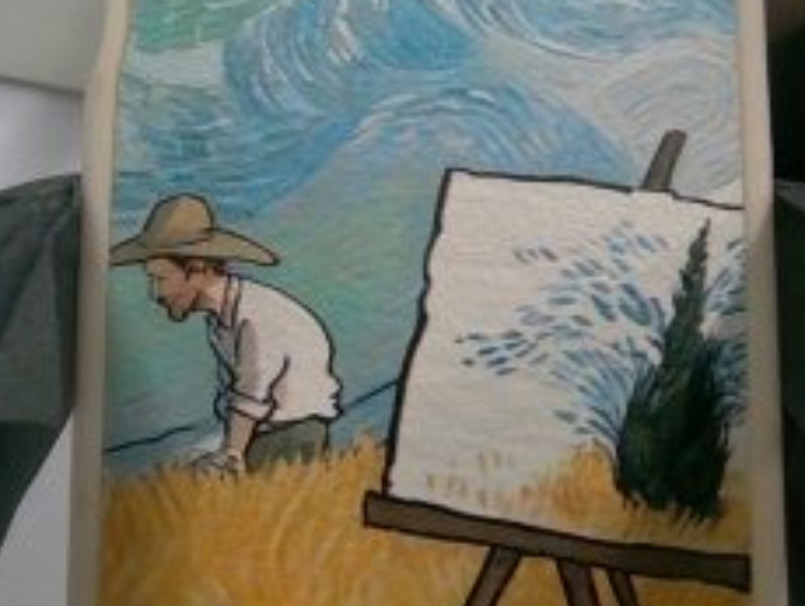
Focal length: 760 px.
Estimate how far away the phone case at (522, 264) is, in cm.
8.5
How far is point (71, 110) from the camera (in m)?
0.273
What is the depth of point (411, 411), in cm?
8.2
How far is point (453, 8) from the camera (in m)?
0.084
